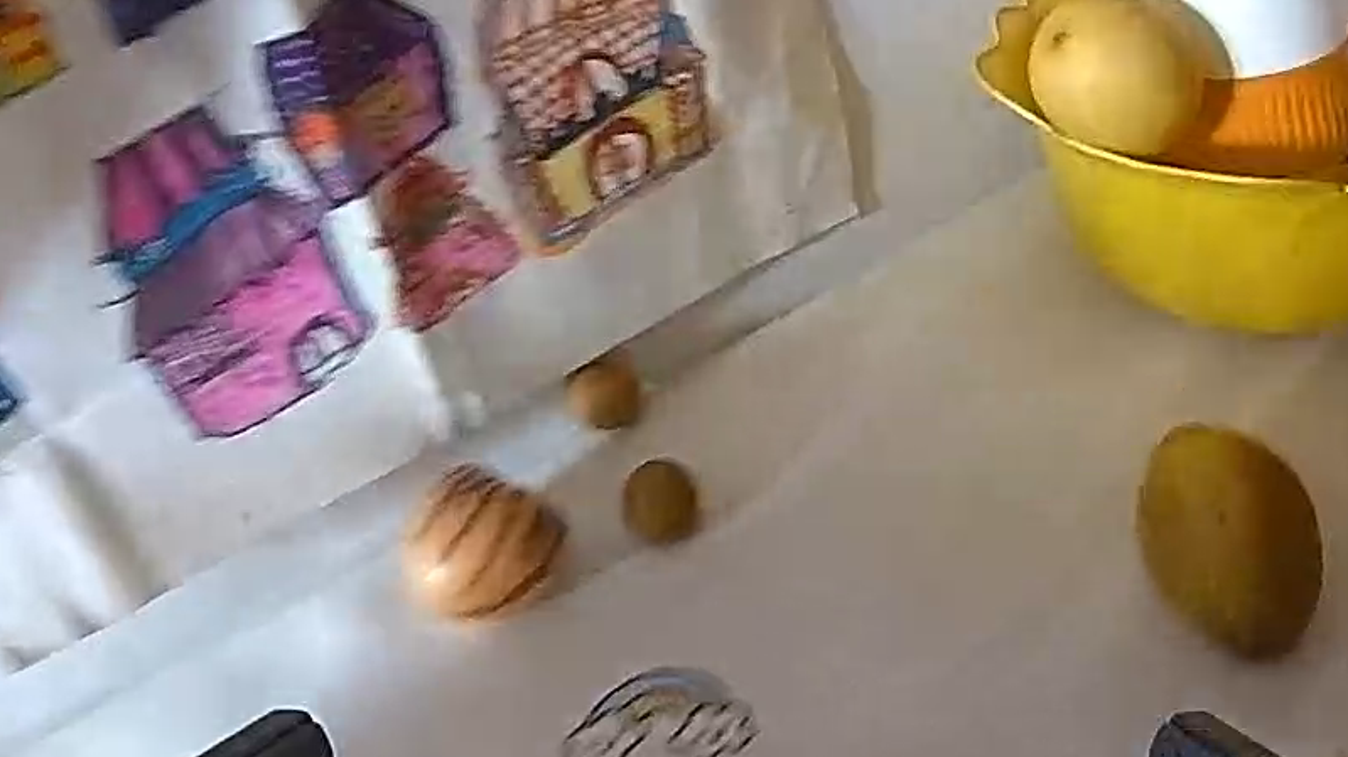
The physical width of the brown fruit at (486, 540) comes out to 0.047 m.
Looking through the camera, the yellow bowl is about 0.386 m away.
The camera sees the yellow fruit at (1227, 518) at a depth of 0.325 m.
